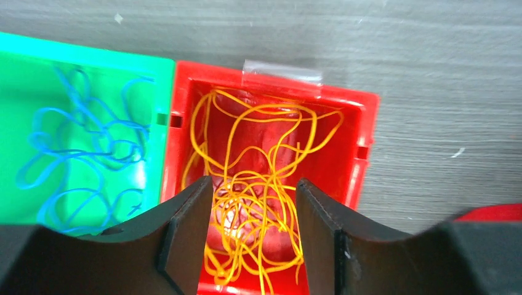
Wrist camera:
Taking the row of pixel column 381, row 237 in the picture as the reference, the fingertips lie above it.
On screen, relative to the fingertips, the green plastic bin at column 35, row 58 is higher.
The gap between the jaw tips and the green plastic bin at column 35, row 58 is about 15cm.
